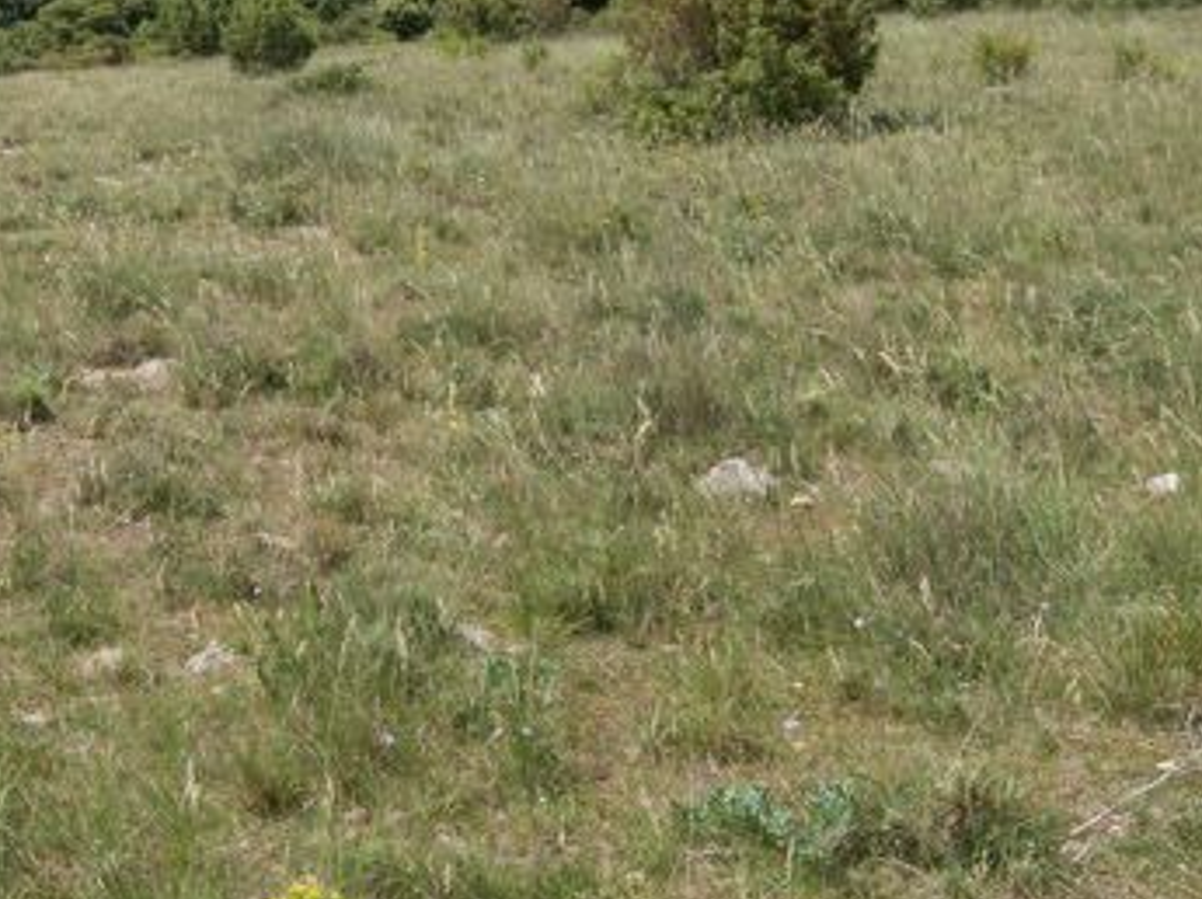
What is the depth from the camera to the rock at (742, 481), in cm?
496.9
